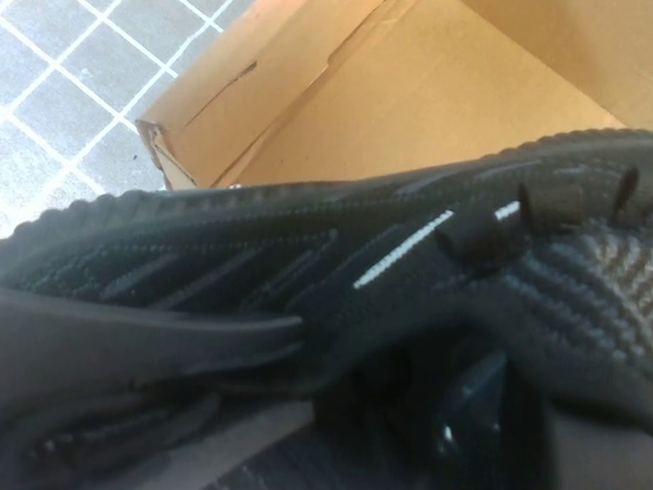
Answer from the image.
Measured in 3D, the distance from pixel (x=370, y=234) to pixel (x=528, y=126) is 0.319 meters.
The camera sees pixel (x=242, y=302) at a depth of 0.109 meters.
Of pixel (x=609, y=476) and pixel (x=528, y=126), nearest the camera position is pixel (x=609, y=476).
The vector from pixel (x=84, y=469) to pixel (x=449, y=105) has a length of 0.340 meters.
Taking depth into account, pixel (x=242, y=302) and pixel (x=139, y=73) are 0.327 meters apart.
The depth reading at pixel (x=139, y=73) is 0.403 meters.
